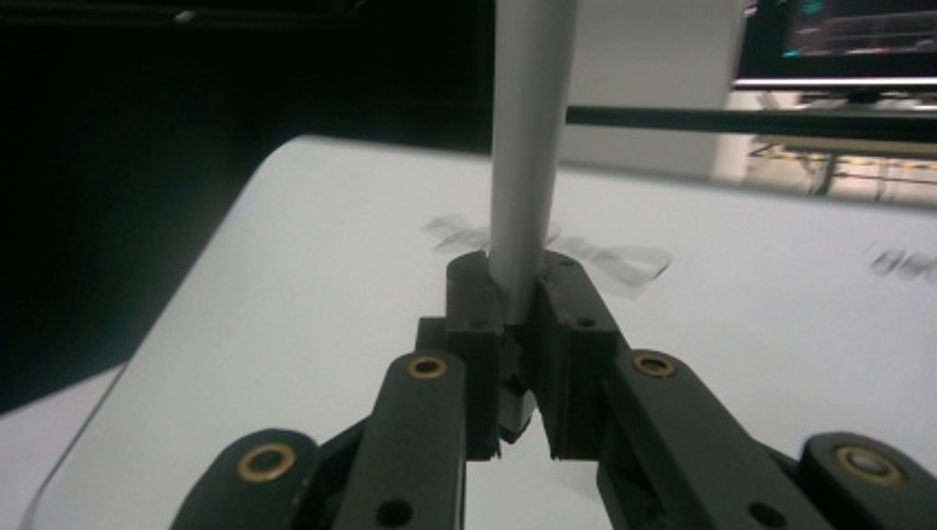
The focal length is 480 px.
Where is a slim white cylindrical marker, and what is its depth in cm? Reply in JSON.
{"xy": [535, 32], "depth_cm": 7.0}
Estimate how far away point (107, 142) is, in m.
0.92
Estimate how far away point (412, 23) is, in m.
1.38
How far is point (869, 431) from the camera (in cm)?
13.4
